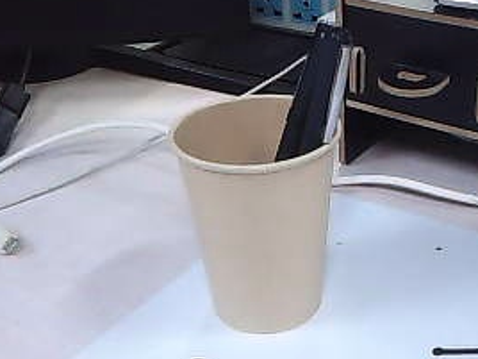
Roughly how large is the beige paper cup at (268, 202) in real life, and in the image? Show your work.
Real span ≈ 10.9 cm
Edge pixels: (242, 98), (300, 323)
Span in the image = √((300 − 242)² + (323 − 98)²) = 232 px
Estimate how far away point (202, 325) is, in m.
0.382
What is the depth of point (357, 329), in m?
0.377
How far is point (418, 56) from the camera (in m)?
0.460
